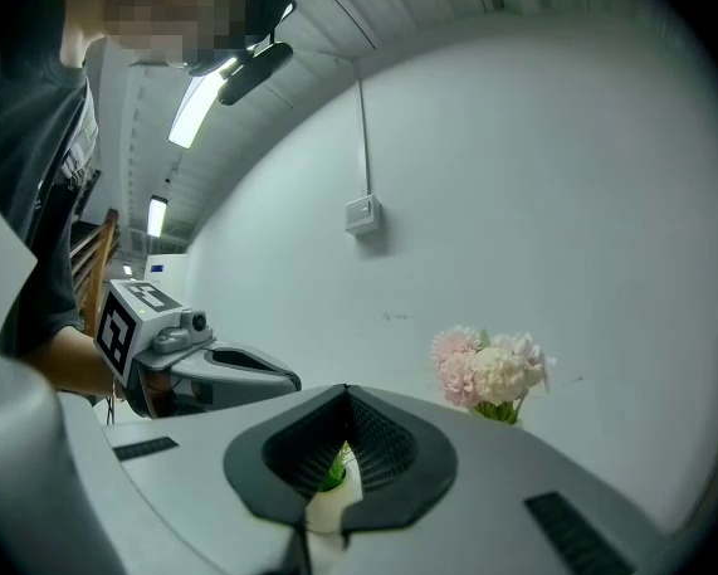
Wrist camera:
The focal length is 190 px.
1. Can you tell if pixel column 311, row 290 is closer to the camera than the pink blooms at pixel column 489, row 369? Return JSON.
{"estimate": false}
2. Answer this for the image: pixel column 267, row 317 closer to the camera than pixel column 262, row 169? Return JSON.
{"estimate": true}
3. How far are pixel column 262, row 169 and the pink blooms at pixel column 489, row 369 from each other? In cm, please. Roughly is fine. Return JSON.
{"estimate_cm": 147}
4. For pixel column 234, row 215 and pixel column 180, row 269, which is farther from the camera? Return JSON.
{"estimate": "pixel column 180, row 269"}
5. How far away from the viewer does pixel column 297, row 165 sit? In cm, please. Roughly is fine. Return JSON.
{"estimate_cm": 79}
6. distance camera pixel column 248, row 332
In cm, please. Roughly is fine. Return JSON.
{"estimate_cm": 82}
